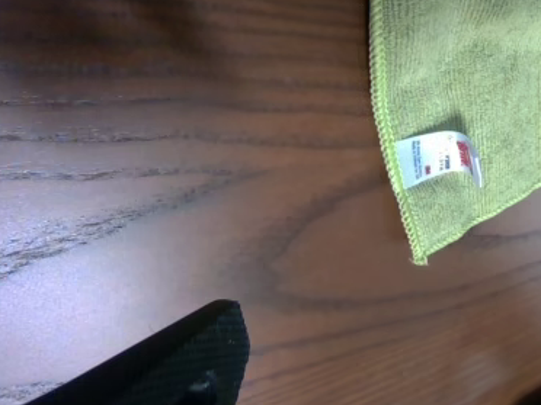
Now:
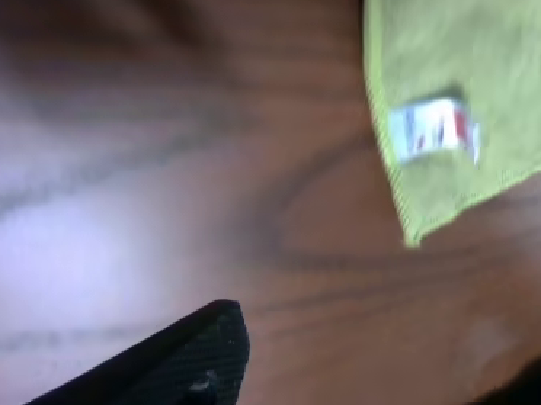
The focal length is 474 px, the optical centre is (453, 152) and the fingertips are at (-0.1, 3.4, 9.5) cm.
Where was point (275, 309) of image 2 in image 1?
[272, 351]
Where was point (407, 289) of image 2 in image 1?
[403, 326]
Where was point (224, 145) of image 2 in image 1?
[229, 195]
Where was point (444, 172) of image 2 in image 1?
[451, 195]
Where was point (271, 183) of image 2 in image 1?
[272, 228]
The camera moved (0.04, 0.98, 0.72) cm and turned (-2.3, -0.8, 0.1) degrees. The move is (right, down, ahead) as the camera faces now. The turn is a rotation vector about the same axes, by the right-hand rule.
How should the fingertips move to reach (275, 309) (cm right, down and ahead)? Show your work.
In image 1: (272, 351)
Lens distortion: small
Without the rotation = (272, 351) rotated by (2.3, 0.8, -0.1) degrees = (283, 328)
Parallax in y = 328 - 309 = 19 px
Pixels from centre = 328 - 152 = 176 px
Depth = (focal length × move down - pixels from centre × move ahead) / parallax = (474 × 0.98 - 176 × 0.72) / 19 = (464.52 - 126.72) / 19 = 337.8 / 19 = 17.8 cm
Right of the camera = (x - centre x) × depth / focal length = (275 - 453) × 17.8 / 474 = -6.7 cm
Down from the camera = (y - centre y) × depth / focal length = (309 - 152) × 17.8 / 474 = 5.9 cm
Offset = (right, down, depth) - fingertips = (-6.7, 5.9, 17.8) - (-0.1, 3.4, 9.5) = (-6.6, 2.5, 8.3) cm
Is that point where the fingertips would close? no
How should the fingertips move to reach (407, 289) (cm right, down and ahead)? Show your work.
In image 1: (403, 326)
Lens distortion: small
Without the rotation = (403, 326) rotated by (2.3, 0.8, -0.1) degrees = (411, 305)
Parallax in y = 305 - 289 = 16 px
Pixels from centre = 305 - 152 = 153 px
Depth = (focal length × move down - pixels from centre × move ahead) / parallax = (474 × 0.98 - 153 × 0.72) / 16 = (464.52 - 110.16) / 16 = 354.36 / 16 = 22.1 cm
Right of the camera = (x - centre x) × depth / focal length = (407 - 453) × 22.1 / 474 = -2.1 cm
Down from the camera = (y - centre y) × depth / focal length = (289 - 152) × 22.1 / 474 = 6.4 cm
Offset = (right, down, depth) - fingertips = (-2.1, 6.4, 22.1) - (-0.1, 3.4, 9.5) = (-2.0, 3.0, 12.6) cm
Is that point where the fingertips would close? no
